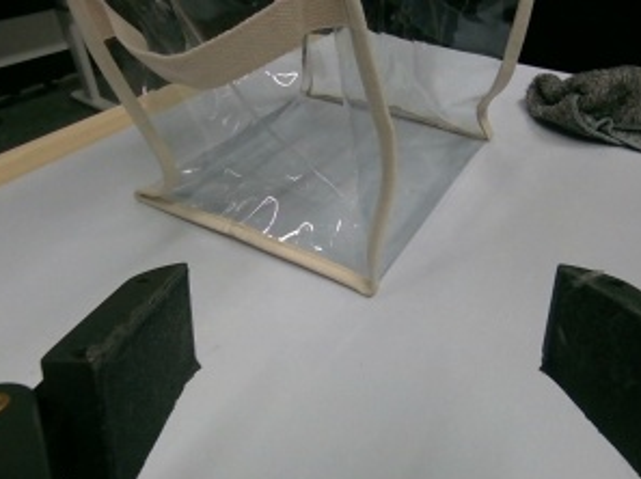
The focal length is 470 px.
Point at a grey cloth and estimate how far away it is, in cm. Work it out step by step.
Position in the image: (620, 104)
Opposite edges: (615, 144), (634, 66)
Size in pixels = √((634 − 615)² + (144 − 66)²) = 80 px
True size ≈ 7.8 cm
Depth = focal length × true size ÷ size in pixels = 470 × 7.8 ÷ 80 = 45.8 cm
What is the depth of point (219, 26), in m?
0.240
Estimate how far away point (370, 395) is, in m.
0.242
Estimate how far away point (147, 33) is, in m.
0.267
